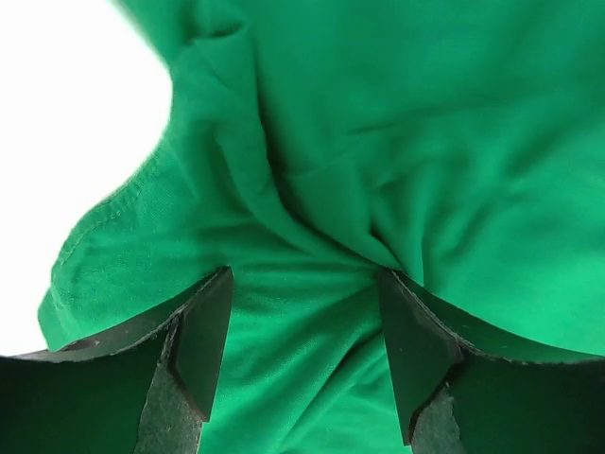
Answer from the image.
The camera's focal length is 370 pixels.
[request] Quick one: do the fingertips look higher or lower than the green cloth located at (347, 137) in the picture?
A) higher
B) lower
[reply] B) lower
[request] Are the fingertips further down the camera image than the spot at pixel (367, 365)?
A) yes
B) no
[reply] B) no
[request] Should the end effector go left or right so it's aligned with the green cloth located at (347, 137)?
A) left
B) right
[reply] B) right
